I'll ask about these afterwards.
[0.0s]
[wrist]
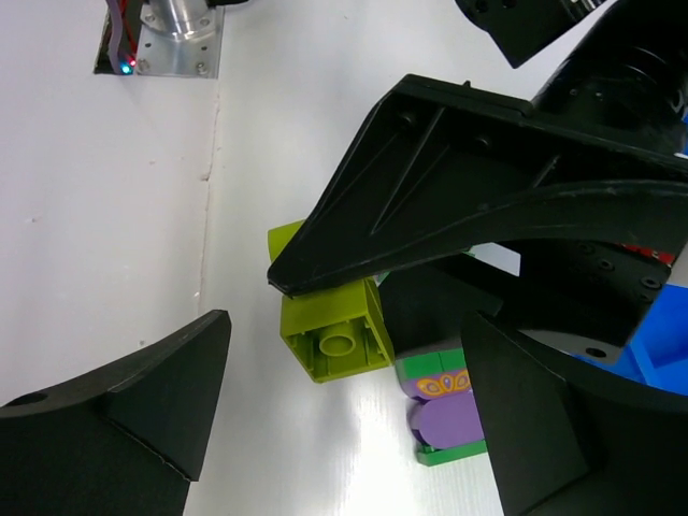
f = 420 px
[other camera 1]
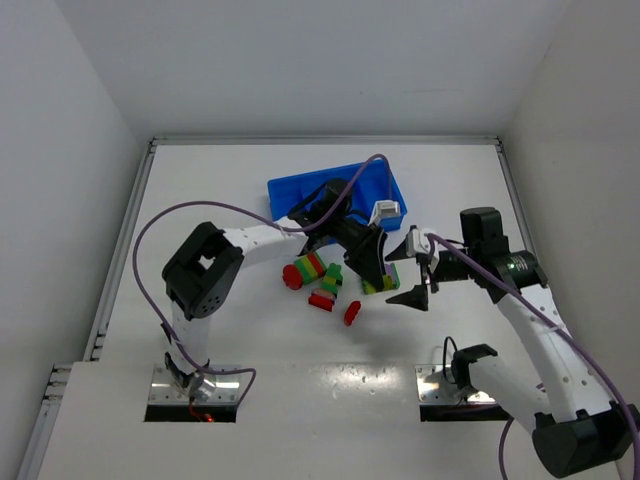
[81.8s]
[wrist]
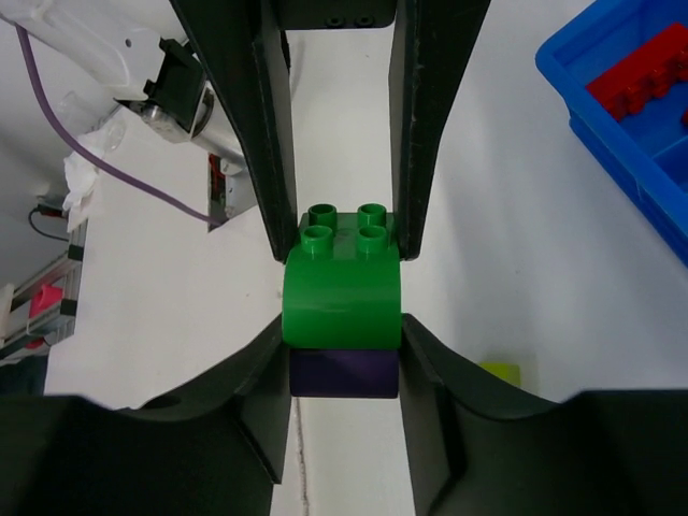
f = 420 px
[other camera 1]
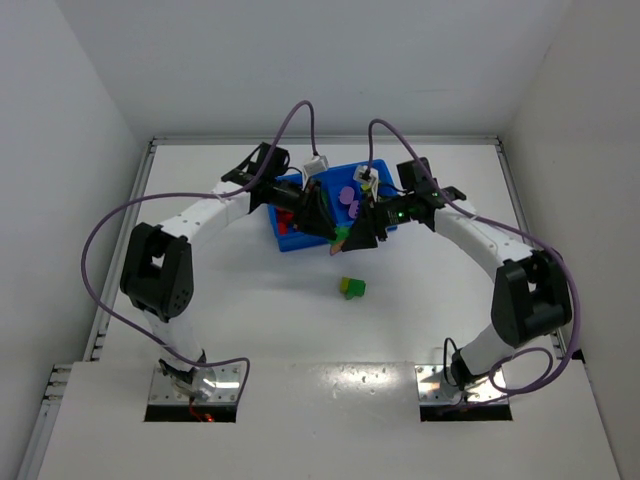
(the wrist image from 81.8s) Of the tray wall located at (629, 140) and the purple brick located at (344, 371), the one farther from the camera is the tray wall.
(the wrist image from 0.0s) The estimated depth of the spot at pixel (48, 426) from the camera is 6 cm.
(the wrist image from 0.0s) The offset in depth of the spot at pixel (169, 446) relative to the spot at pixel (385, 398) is -27 cm.
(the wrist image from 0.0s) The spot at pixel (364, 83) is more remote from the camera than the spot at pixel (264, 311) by 10 cm.
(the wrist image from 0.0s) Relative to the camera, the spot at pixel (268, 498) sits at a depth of 33 cm.
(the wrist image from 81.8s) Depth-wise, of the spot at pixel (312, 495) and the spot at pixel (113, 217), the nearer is the spot at pixel (312, 495).
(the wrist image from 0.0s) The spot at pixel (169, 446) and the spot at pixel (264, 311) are 28 cm apart.
